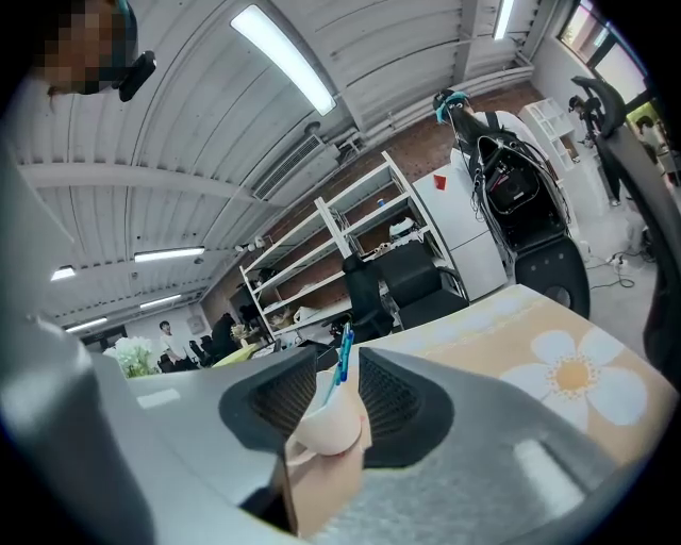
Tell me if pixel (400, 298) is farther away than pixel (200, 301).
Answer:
Nope
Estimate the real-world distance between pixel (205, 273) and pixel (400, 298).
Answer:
~505 cm
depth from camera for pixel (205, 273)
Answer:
It's 390 cm away.
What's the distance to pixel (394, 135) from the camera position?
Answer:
196 cm, roughly.
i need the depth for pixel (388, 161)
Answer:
It's roughly 153 cm from the lens.
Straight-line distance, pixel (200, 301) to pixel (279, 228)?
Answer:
approx 452 cm
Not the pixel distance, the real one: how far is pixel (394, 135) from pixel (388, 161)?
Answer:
Roughly 99 cm in a straight line.
